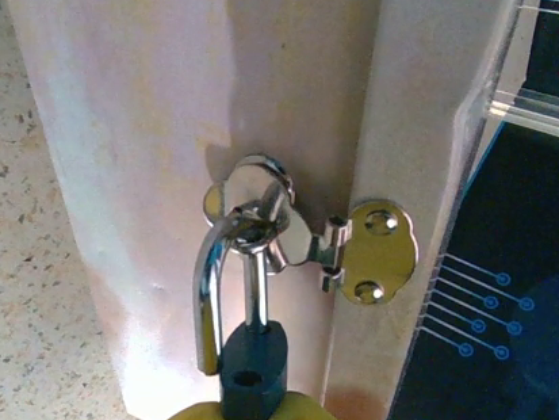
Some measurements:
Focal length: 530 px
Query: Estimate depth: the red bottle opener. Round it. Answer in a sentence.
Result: I can't tell, because I don't see any red bottle opener.
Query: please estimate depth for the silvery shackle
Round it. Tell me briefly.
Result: 0.09 m.
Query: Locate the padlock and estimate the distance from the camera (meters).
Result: (252, 369), 0.08 m
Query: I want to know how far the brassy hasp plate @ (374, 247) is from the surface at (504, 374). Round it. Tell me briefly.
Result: Looks like 0.68 m.
